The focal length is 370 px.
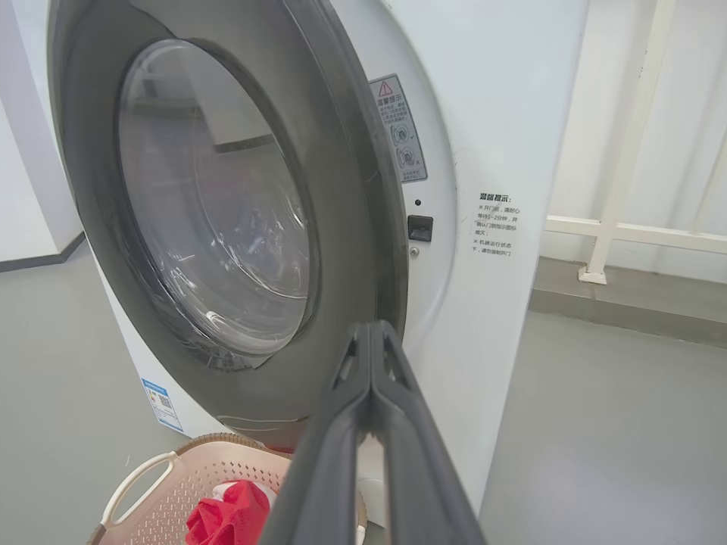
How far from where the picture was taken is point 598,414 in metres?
0.74

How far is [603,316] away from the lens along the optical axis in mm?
1029

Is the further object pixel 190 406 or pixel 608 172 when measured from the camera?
pixel 608 172

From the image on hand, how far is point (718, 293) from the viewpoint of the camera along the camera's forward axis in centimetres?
104.0

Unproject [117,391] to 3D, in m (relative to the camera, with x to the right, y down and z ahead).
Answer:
(-0.576, 0.278, 0.832)

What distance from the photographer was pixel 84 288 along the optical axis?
133.1 centimetres

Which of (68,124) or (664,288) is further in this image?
(664,288)

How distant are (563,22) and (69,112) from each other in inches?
18.42

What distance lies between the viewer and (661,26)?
0.86m

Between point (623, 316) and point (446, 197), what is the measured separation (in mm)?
961

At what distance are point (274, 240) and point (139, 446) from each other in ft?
1.84

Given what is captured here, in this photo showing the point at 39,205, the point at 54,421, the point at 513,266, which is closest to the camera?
the point at 513,266

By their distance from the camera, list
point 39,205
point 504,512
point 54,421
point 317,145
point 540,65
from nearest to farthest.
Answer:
1. point 317,145
2. point 540,65
3. point 504,512
4. point 54,421
5. point 39,205

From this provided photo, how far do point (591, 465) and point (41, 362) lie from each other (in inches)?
51.08

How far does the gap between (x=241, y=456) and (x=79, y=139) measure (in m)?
0.46

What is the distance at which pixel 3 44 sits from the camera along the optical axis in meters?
1.27

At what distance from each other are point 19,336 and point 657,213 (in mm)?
1895

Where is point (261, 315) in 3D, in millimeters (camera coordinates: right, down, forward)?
(-129, 54, 462)

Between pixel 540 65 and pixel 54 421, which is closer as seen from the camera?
pixel 540 65

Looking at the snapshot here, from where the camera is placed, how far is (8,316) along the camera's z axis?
3.817 ft

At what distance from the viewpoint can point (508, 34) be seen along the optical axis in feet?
0.80

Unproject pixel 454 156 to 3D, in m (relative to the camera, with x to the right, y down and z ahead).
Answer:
(0.066, -0.085, 0.283)

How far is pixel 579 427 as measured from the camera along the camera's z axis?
71.0 cm
